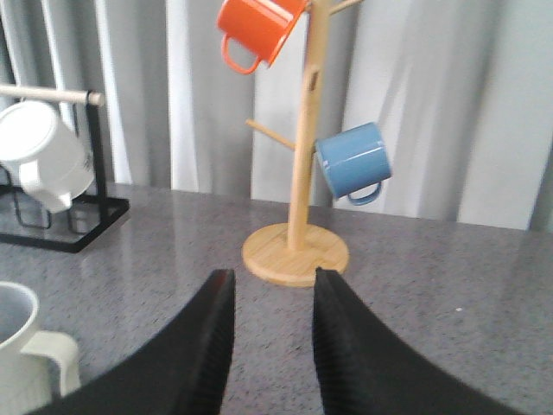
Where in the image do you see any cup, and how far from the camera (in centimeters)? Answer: x=22, y=345, 25.9 centimeters
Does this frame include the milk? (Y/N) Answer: N
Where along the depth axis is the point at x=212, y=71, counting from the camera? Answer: The depth is 64.2 centimeters.
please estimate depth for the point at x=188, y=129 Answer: Maybe 65.4 centimeters.
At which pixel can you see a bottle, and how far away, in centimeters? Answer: I can't see the bottle here.
